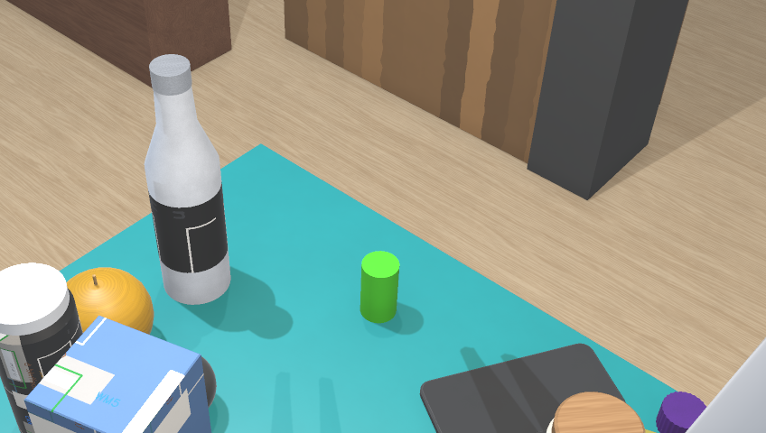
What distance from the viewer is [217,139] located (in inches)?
87.33

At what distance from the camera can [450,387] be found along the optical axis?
79.5 centimetres

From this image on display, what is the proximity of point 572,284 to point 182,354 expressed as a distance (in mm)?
1440

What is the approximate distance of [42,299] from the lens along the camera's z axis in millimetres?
664

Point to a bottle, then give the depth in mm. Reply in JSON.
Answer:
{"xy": [185, 190], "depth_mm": 773}

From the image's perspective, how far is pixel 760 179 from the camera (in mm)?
2185

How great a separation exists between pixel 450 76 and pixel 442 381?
148.6 cm

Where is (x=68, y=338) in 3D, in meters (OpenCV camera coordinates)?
(-0.220, 0.085, 0.682)

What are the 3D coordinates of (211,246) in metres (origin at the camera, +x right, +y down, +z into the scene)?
(-0.145, 0.026, 0.826)

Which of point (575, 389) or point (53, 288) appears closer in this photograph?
point (53, 288)

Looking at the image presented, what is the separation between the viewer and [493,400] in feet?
2.583

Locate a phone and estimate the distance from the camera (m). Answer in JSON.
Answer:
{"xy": [514, 391], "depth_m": 0.794}

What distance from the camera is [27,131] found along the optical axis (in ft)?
7.262

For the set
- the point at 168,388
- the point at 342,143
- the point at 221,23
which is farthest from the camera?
the point at 221,23

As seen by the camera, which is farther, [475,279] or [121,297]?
[475,279]

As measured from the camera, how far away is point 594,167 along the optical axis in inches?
80.44

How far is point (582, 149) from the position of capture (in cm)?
204.1

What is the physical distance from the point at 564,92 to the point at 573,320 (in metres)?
0.474

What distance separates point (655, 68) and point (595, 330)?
591mm
